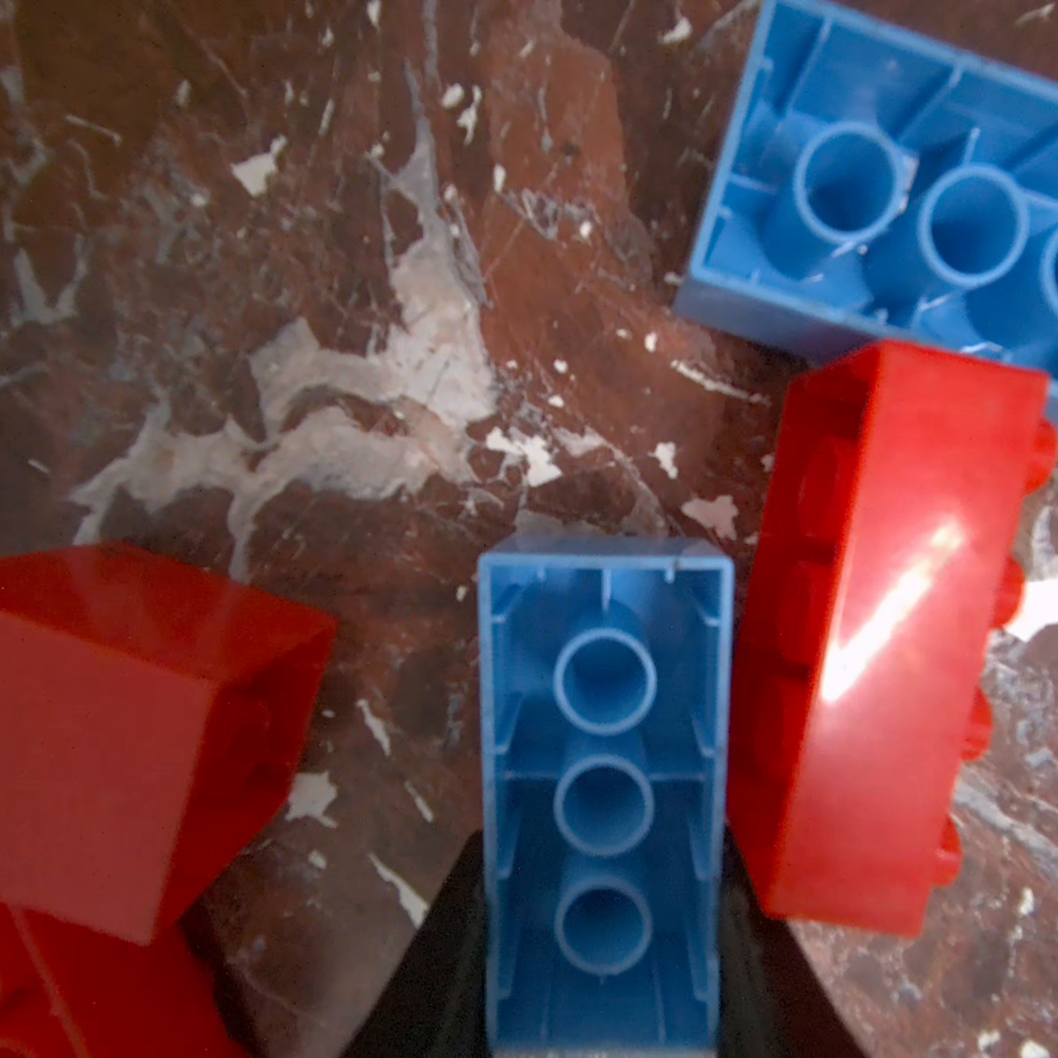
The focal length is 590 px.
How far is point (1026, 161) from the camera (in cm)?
7.8
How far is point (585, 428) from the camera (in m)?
0.096
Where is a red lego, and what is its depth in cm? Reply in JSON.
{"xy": [916, 438], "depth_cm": 6.5}
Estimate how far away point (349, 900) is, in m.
0.103
